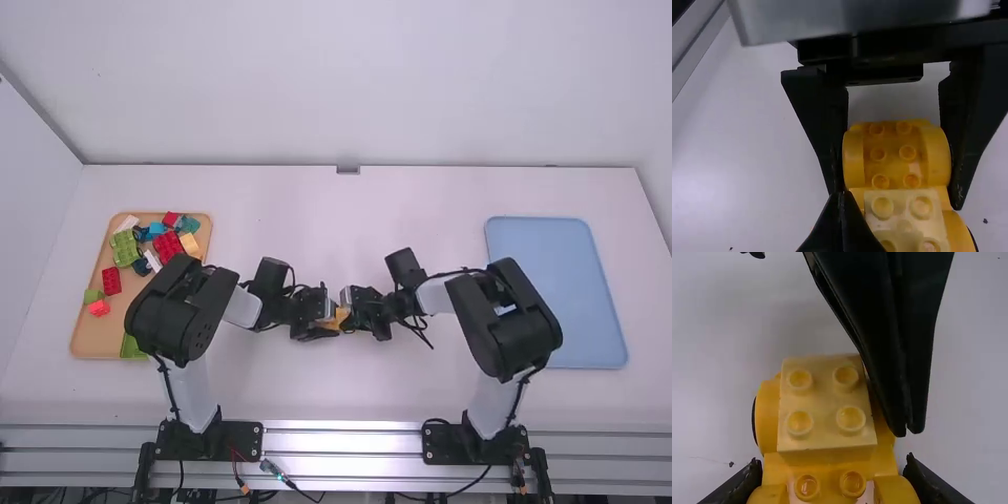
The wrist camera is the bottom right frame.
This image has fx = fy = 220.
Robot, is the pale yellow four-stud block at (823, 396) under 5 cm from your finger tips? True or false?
true
